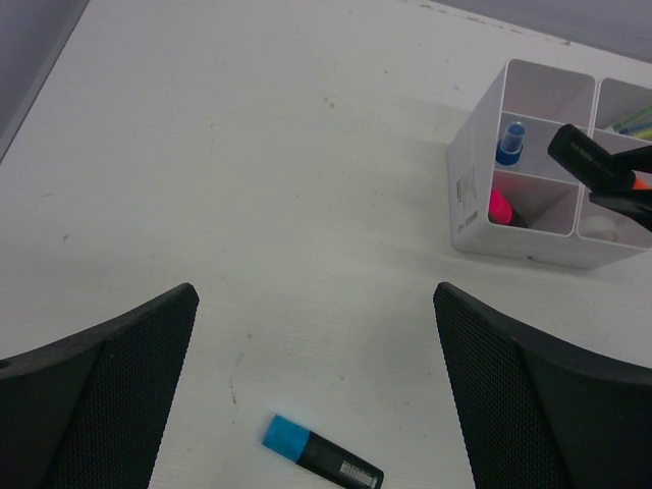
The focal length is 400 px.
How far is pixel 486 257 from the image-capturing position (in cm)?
43.9

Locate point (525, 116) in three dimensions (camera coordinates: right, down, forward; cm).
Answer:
(18.2, -12.4, 37.2)

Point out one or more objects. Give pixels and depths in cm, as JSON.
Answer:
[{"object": "tray", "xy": [479, 194], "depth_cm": 38.6}]

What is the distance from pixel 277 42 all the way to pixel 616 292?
509 millimetres

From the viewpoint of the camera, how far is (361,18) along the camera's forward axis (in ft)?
1.78

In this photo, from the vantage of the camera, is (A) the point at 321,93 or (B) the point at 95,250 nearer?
(B) the point at 95,250

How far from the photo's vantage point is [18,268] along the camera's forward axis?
34.6cm

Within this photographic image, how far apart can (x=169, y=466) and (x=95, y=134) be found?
1.069 ft

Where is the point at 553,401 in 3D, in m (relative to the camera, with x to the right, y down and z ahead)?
(0.042, 0.029, 0.074)

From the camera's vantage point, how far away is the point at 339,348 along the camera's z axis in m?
0.37

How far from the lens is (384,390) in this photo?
36.6 cm

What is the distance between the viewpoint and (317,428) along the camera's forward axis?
343 mm

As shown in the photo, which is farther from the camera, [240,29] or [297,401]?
[240,29]

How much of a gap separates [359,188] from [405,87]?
173mm

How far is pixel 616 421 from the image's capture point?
2.35 inches

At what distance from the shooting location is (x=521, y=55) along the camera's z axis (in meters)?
0.58

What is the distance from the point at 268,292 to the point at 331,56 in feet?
1.05
